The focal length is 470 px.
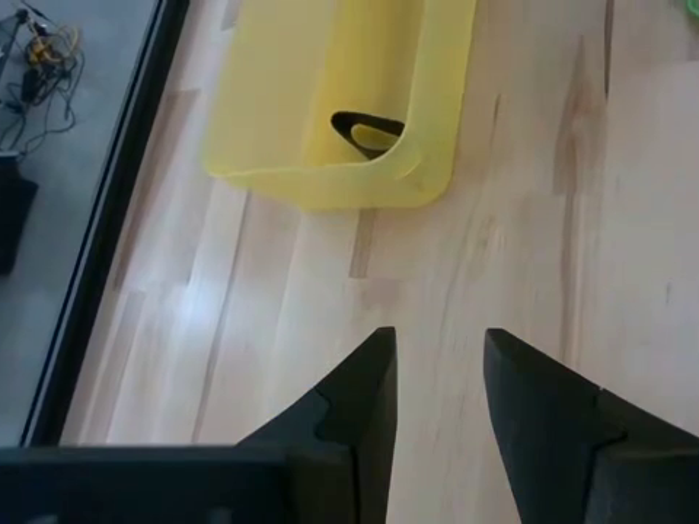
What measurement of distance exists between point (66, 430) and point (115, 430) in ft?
0.191

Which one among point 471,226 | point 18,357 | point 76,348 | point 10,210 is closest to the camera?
point 471,226

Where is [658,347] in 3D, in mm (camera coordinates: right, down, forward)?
(126, 35, 178)

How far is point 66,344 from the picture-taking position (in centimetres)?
37.6

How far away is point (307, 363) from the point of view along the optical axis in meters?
0.269

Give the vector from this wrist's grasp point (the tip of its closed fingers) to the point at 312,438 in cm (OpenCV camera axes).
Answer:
(-2.6, 0.2, -4.8)

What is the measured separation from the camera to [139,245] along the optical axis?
38.5 cm

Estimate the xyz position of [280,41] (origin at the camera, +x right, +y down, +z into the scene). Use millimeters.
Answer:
(-43, -140, 305)

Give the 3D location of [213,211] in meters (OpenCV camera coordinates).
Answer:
(-0.096, -0.036, 0.349)

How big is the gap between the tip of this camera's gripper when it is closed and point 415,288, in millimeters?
138

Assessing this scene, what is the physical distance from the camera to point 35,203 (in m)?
2.360

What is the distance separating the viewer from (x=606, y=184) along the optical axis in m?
0.206

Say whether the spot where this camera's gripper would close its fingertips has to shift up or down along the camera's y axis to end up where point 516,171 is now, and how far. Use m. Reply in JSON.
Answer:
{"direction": "up", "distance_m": 0.066}

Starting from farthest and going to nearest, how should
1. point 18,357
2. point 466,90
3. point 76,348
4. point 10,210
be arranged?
point 10,210 → point 18,357 → point 76,348 → point 466,90

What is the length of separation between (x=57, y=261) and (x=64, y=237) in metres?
0.104

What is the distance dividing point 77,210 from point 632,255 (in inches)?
92.83

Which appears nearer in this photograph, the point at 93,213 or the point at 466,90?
the point at 466,90

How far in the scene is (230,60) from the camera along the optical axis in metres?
0.279

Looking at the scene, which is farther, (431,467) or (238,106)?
(238,106)

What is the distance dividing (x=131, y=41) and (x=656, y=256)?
2650 mm

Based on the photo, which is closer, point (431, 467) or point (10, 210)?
point (431, 467)

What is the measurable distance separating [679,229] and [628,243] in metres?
0.021

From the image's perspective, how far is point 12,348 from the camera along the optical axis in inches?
83.42

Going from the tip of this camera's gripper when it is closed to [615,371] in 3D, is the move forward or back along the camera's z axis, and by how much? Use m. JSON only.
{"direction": "forward", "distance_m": 0.077}

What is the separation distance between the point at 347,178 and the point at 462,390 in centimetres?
11.3

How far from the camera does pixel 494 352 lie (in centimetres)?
9.2

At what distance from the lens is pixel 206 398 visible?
0.995 feet
